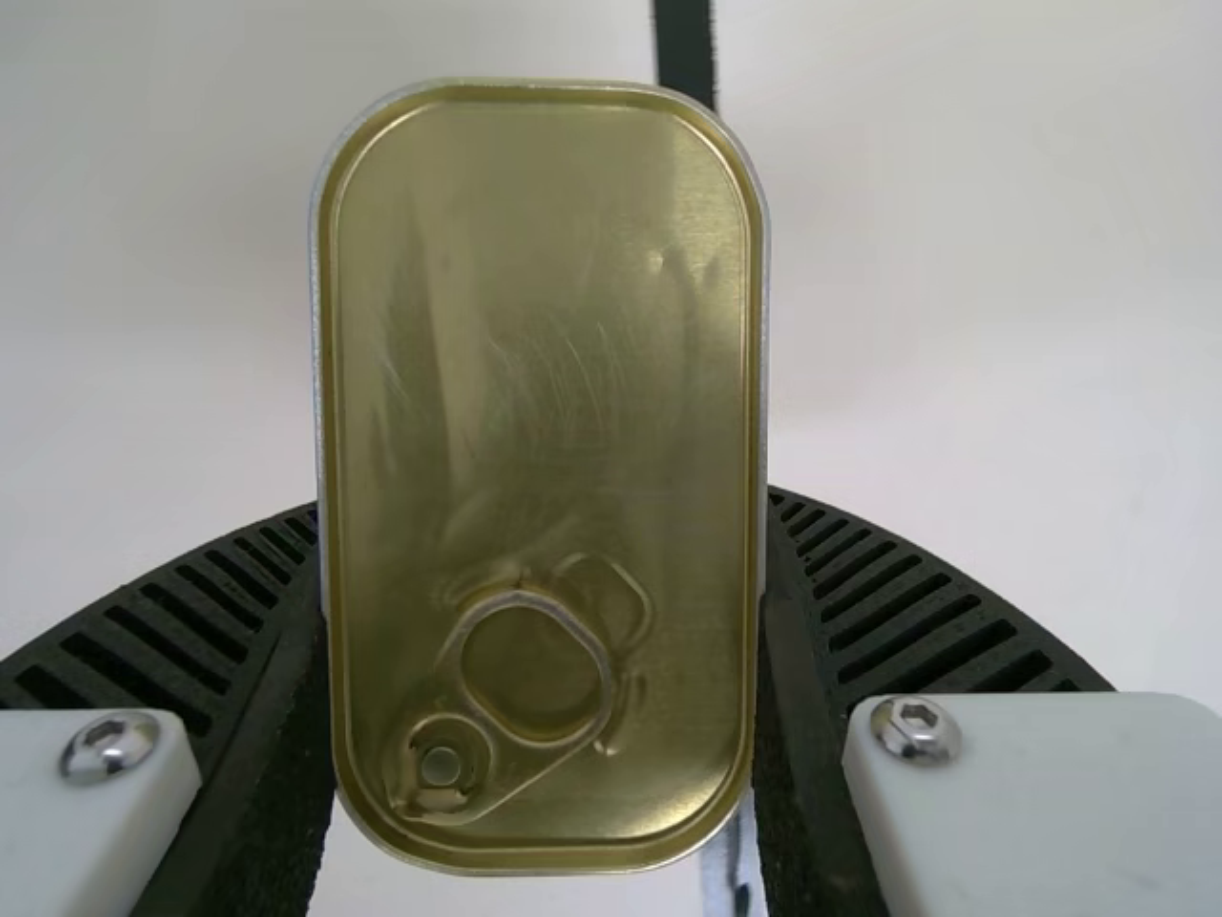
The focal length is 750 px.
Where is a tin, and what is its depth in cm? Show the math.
Location: (545, 362)
Edge pixels: (536, 83), (548, 874)
Span in the image = sqrt((548 - 536)**2 + (874 - 83)**2) = 791 px
Physical span ~ 9.4 cm
Distance = focal length * physical span / span in the image = 750 * 9.4 / 791 = 8.9 cm
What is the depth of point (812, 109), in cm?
23.7
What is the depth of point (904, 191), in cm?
23.9
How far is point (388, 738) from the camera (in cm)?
8.9
